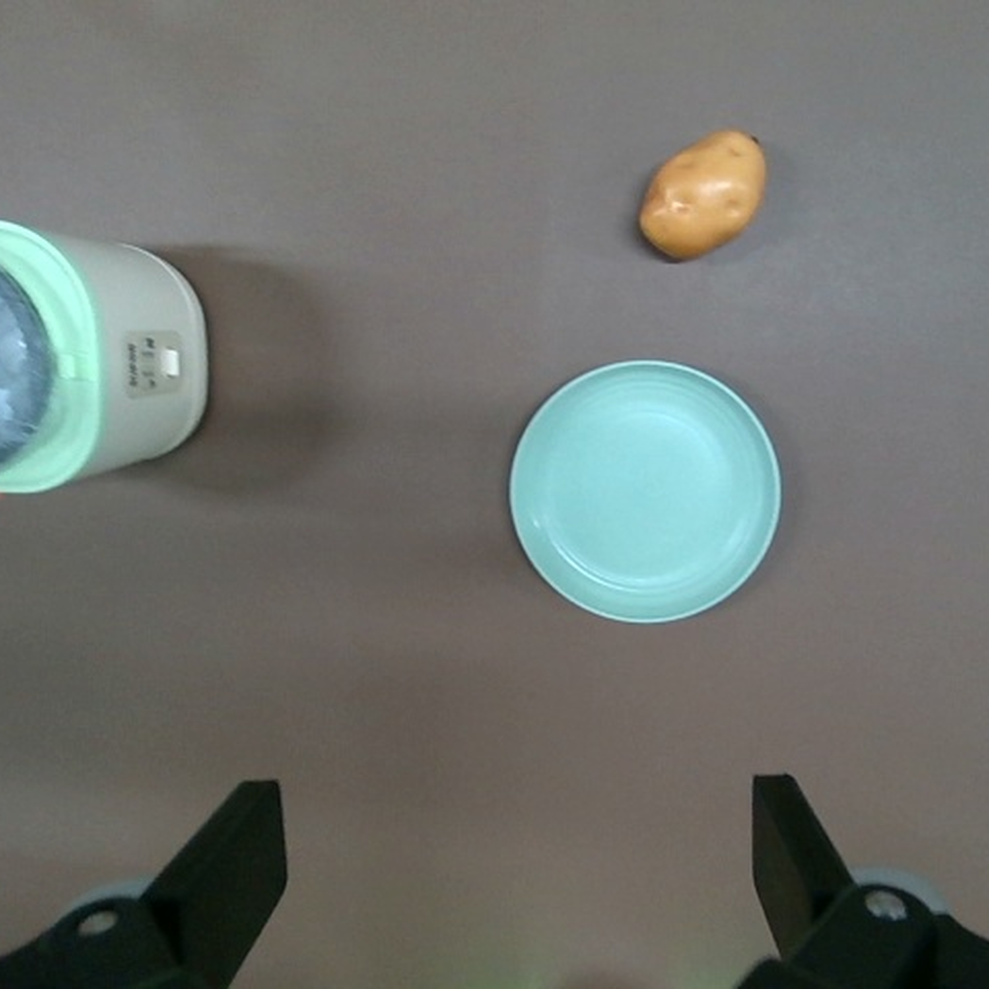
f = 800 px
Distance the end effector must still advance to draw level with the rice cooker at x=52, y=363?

Around 0.31 m to go.

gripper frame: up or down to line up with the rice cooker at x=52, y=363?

The gripper should go up.

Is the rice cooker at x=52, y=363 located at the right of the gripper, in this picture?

No.

